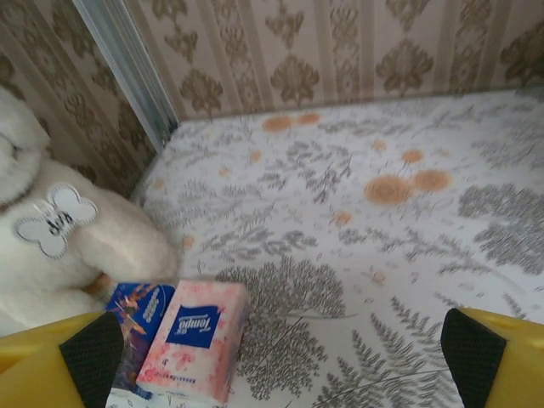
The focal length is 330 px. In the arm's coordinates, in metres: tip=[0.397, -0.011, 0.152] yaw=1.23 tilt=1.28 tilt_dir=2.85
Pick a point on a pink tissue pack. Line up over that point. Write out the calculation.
Pink tissue pack: at (189, 365)
Spot straight below the gripper: below the picture
Offset right in the picture ≈ -0.078 m
Offset up in the picture ≈ 0.037 m
Picture right, in the arm's axes = (cos(yaw), sin(yaw)) = (cos(1.23), sin(1.23)) = (0.334, 0.942)
Picture up, in the arm's axes = (-sin(yaw), cos(yaw)) = (-0.942, 0.334)
Move = offset right × picture right + offset up × picture up = -0.078 × (0.334, 0.942) + 0.037 × (-0.942, 0.334) = (-0.061, -0.061) m
New position = tip + move = (0.397, -0.011) + (-0.061, -0.061) = (0.336, -0.072) m
Length of the move = √((-0.061)² + (-0.061)²) = 0.086 m
Already lined up (within 0.02 m)? 0.086 ≥ 0.02, so no
